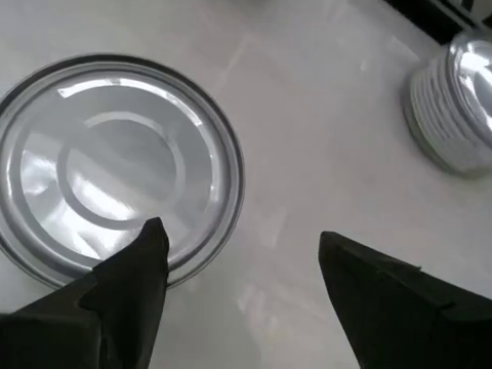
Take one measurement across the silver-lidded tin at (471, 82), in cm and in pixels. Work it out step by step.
Actual size: about 8.6 cm
Endpoints: (471, 32), (471, 174)
Apparent size = 174 - 32 = 142 px
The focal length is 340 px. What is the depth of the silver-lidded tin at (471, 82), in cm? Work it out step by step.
Depth = focal length * actual size / apparent size = 340 * 8.6 / 142 = 20.6 cm
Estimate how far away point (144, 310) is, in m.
0.083
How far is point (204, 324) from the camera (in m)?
0.126
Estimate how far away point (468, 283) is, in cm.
17.4
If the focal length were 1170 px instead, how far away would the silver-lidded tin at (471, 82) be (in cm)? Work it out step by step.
Depth = focal length * actual size / apparent size = 1170 * 8.6 / 142 = 70.9 cm
